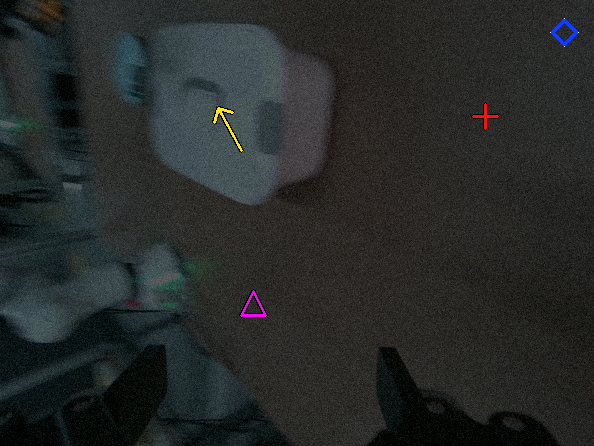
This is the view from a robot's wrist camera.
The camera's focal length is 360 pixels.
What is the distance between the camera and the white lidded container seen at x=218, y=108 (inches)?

approximately 20.8 in

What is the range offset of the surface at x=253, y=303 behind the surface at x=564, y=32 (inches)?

approximately 19.2 in

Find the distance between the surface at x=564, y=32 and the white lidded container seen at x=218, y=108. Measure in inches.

approximately 16.6 in

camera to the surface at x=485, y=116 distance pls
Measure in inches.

approximately 16.6 in

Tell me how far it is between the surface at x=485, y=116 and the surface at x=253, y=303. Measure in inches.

approximately 24.4 in

